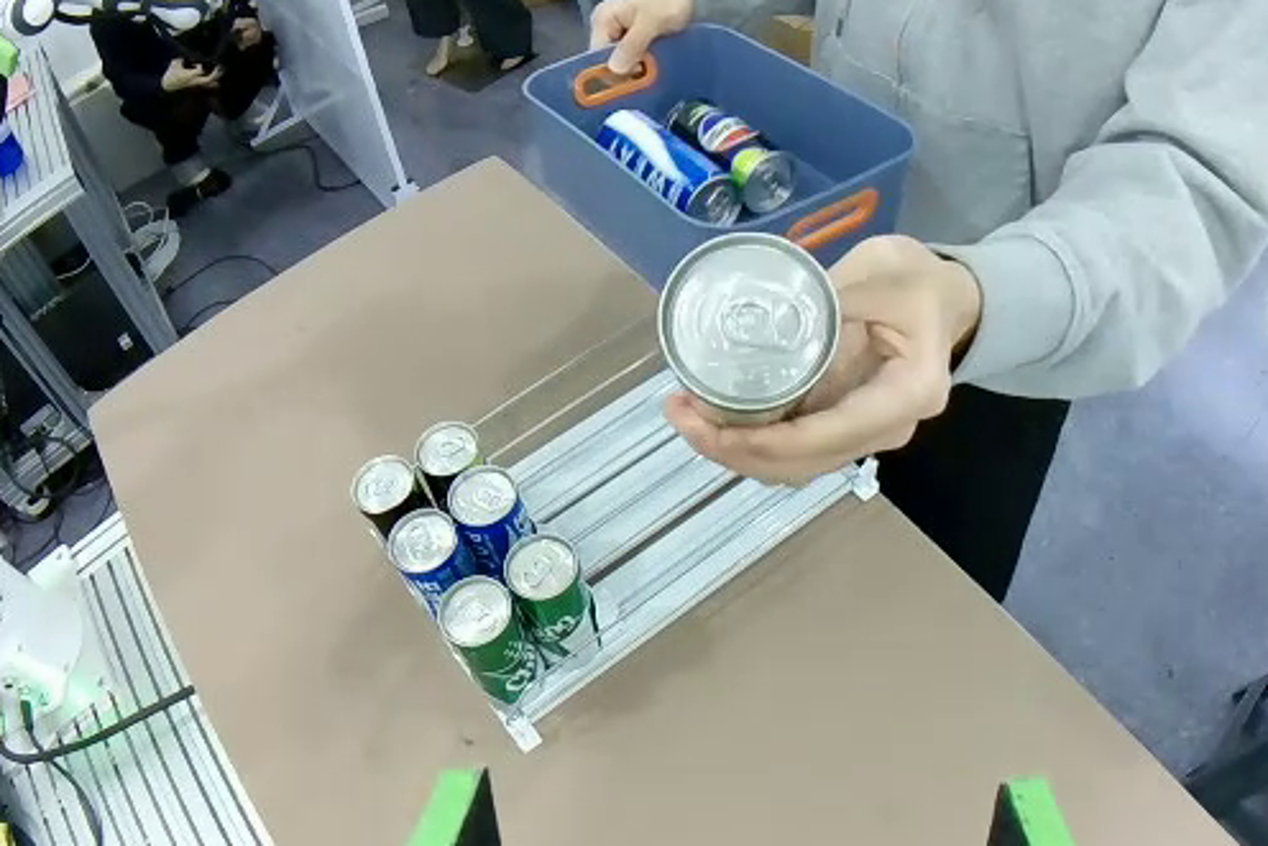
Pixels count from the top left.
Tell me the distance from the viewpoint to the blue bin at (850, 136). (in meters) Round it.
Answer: 0.67 m
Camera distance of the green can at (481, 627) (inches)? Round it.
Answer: 24 in
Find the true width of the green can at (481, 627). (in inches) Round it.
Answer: 2 in
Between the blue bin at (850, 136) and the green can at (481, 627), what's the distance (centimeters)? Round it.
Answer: 46 cm
